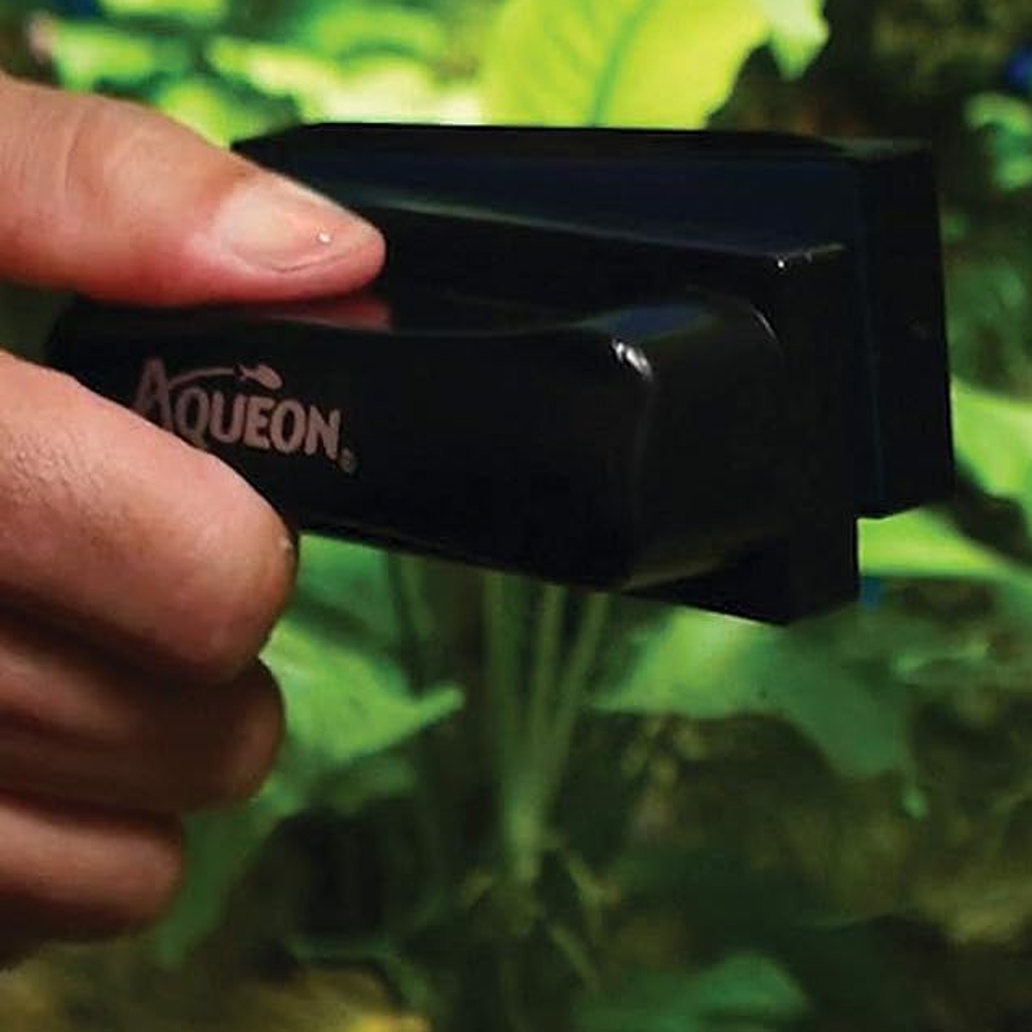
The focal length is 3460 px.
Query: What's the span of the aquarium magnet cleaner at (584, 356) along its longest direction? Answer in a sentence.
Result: The longest side of the aquarium magnet cleaner at (584, 356) is approximately 10.3cm.
